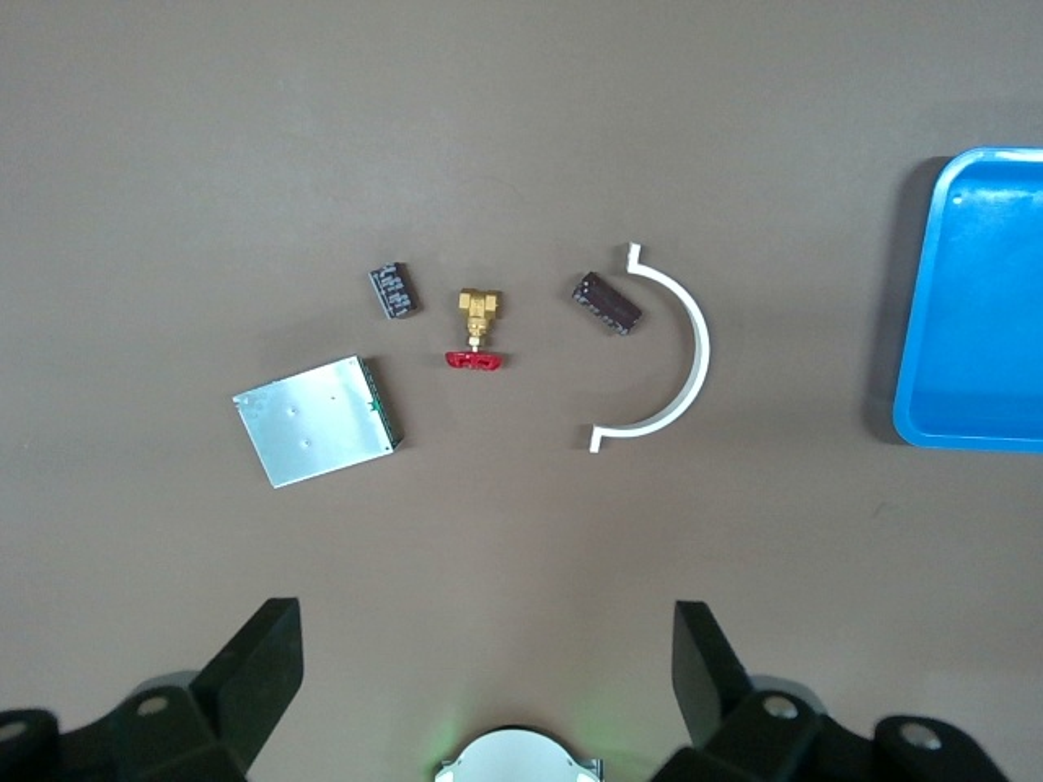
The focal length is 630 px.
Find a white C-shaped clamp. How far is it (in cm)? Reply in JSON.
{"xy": [701, 362], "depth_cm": 58.3}
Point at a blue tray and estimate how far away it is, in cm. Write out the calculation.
Pixel: (972, 362)
Edge pixels: (968, 152), (968, 448)
Size in pixels = 448 - 152 = 296 px
Physical size ≈ 26.1 cm
Depth = focal length · physical size / size in pixels = 630 · 26.1 / 296 = 55.6 cm
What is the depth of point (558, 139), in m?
0.563
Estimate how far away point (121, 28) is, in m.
0.558
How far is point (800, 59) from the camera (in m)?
0.538
